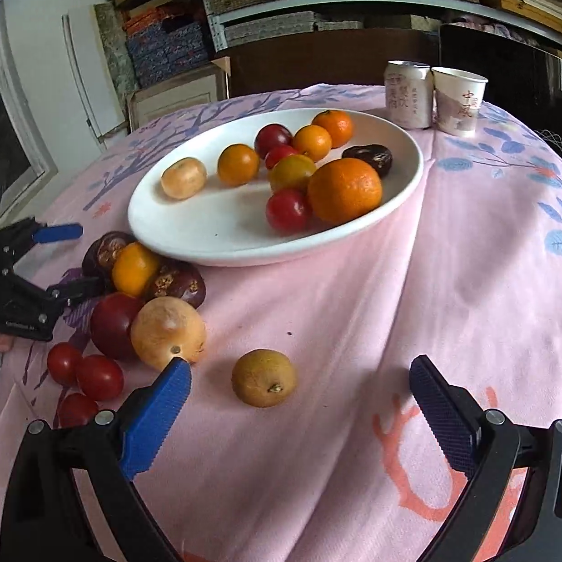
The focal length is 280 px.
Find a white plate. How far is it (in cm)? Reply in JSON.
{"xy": [220, 226], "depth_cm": 20.6}
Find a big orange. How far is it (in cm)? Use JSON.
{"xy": [345, 187], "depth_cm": 15.0}
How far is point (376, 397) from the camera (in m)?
0.115
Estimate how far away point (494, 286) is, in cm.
13.7
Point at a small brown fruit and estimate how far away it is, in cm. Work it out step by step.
Pixel: (262, 376)
Opposite edges: (231, 378), (296, 378)
Size in the image = 296 − 231 = 65 px
Physical size ≈ 2.8 cm
Distance = focal length × physical size / size in the image = 280 × 2.8 / 65 = 12.1 cm
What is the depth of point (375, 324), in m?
0.140
